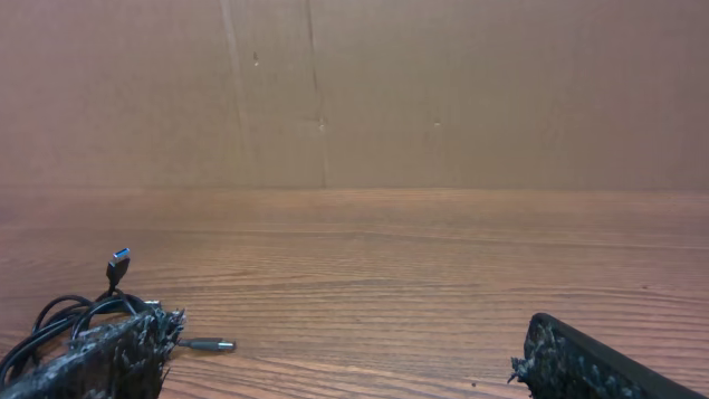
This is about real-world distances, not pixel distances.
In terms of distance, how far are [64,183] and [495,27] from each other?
88.4 cm

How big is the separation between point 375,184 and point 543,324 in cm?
55.4

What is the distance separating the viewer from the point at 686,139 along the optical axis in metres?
0.527

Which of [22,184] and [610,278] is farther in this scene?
[22,184]

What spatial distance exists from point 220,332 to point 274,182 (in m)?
0.359

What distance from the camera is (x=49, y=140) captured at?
0.722 m

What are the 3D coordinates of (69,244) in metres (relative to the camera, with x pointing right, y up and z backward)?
(-0.428, -0.067, -0.535)

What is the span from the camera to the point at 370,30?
541 mm

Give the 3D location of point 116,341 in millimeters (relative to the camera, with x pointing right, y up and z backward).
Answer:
(-48, -29, -73)

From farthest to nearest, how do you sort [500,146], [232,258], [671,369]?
[500,146] → [232,258] → [671,369]

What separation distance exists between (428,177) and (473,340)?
1.110 ft

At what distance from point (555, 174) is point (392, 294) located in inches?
14.58

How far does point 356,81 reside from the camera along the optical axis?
573mm

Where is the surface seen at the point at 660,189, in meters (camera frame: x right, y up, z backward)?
(0.472, 0.016, -0.559)

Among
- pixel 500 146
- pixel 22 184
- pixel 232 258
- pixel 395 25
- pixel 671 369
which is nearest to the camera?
pixel 671 369

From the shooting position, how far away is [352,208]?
575 mm

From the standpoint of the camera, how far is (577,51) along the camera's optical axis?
0.506 m

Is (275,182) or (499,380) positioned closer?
(499,380)

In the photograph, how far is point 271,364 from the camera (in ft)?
1.026

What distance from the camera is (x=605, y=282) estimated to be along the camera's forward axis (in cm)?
37.6

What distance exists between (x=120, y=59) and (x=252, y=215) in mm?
372

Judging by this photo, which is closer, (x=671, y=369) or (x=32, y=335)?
(x=671, y=369)

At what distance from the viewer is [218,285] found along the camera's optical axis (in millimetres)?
418
